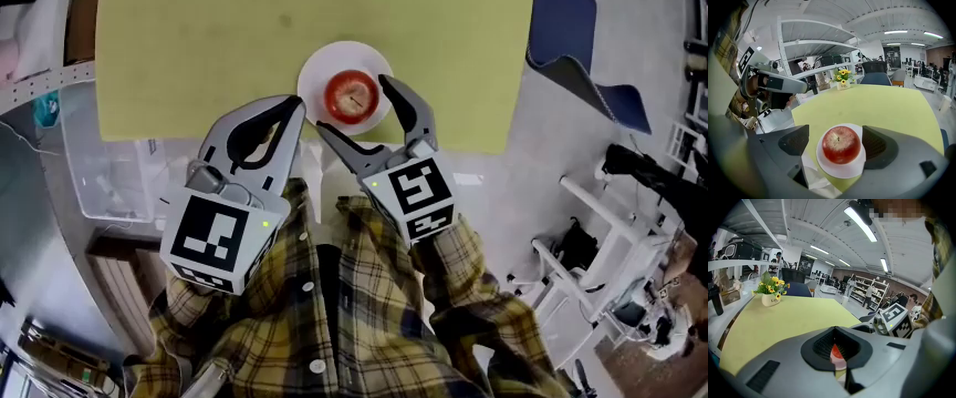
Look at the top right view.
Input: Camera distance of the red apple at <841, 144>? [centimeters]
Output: Looks like 8.1 cm.
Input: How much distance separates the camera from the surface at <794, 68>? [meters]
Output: Roughly 1.044 m.
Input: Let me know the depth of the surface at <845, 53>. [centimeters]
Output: It's roughly 176.1 cm from the lens.
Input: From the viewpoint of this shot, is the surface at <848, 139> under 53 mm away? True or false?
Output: False.
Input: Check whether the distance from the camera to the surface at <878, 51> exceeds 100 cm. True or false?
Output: True.
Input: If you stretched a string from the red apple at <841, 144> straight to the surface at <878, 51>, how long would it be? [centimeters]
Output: Close to 604.2 cm.
